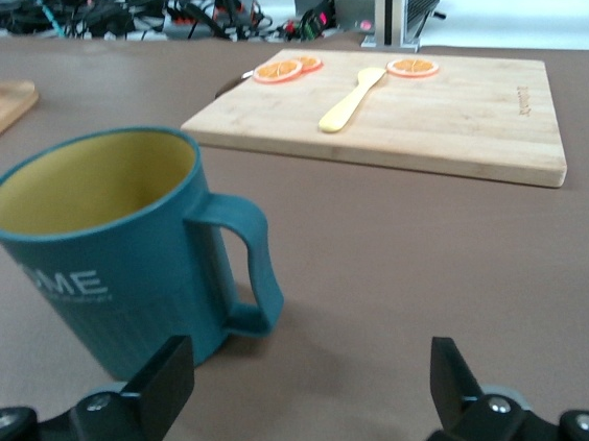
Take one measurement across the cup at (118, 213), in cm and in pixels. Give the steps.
Actual size ≈ 12.0 cm
Edge pixels: (61, 144), (224, 339)
Apparent size = √((224 − 61)² + (339 − 144)²) = 254 px
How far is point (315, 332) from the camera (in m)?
0.211
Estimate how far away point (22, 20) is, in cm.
81.2
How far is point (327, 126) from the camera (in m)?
0.347
